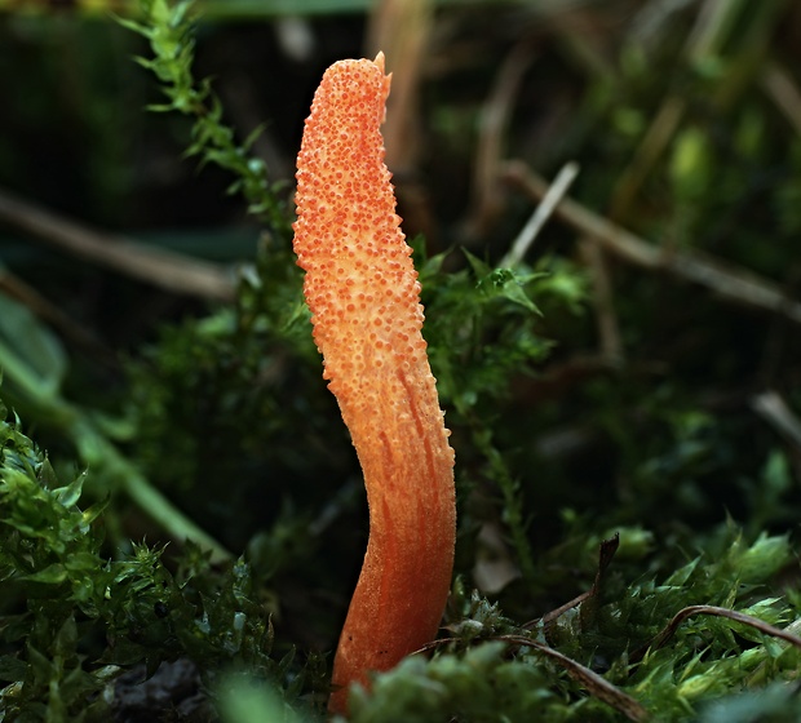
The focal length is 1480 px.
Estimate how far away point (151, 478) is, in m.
0.112
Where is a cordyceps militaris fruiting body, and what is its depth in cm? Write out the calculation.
Location: (377, 369)
Endpoints: (341, 65), (403, 653)
Span in pixels = √((403 - 341)² + (653 - 65)²) = 591 px
Actual span ≈ 3.3 cm
Distance from the camera = focal length × actual span / span in pixels = 1480 × 3.3 / 591 = 8.3 cm
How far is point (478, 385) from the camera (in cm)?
9.9
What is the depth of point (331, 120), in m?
0.083
